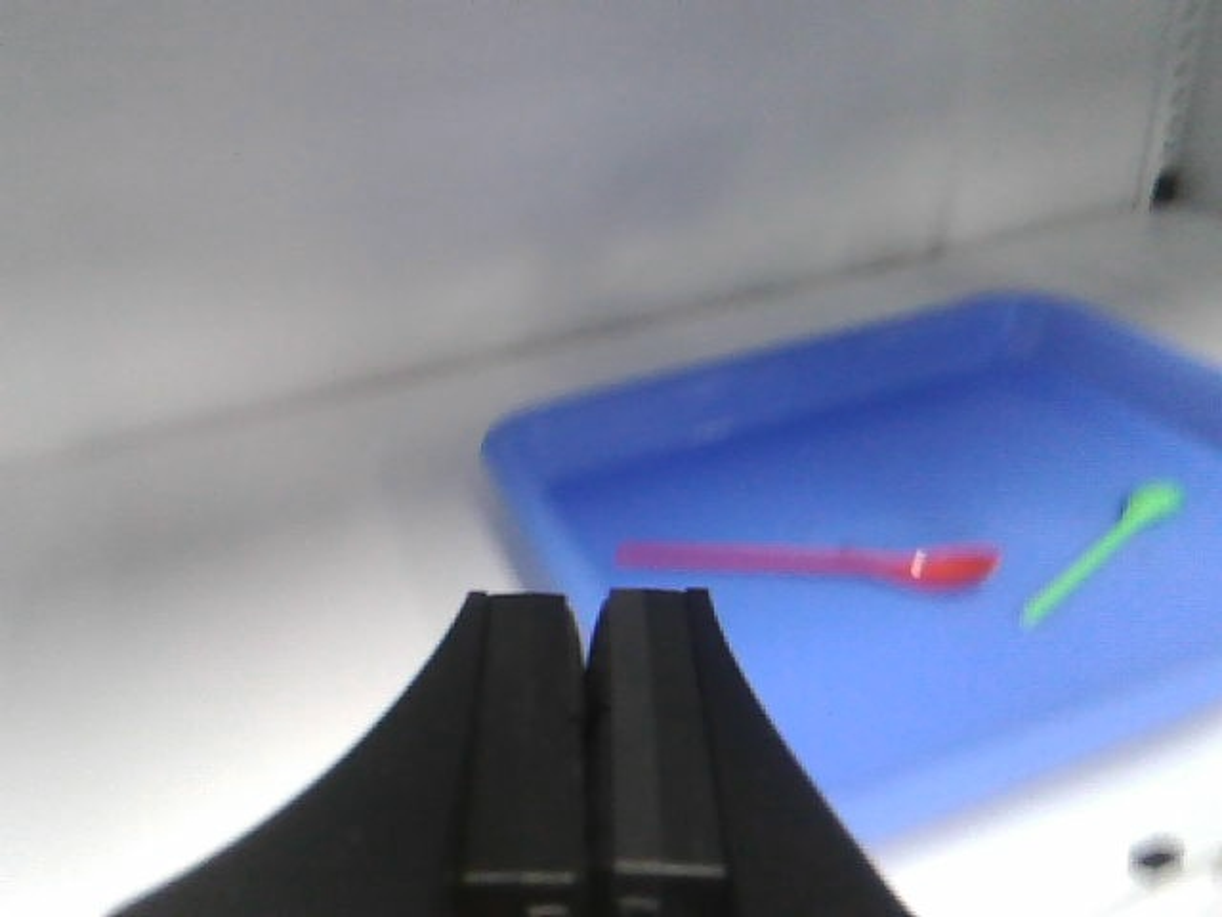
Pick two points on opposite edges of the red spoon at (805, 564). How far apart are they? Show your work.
Real span ≈ 14.4 cm
Edge pixels: (617, 562), (995, 568)
Span in the image = sqrt((995 - 617)^2 + (568 - 562)^2) = 378 px
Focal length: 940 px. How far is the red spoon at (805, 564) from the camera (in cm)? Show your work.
Depth = focal length * real span / span in the image = 940 * 14.4 / 378 = 35.8 cm
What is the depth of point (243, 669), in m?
0.358
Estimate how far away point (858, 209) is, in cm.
63.7
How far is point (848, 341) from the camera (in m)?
0.486
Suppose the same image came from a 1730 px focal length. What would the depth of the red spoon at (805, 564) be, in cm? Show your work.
Depth = focal length * real span / span in the image = 1730 * 14.4 / 378 = 65.9 cm
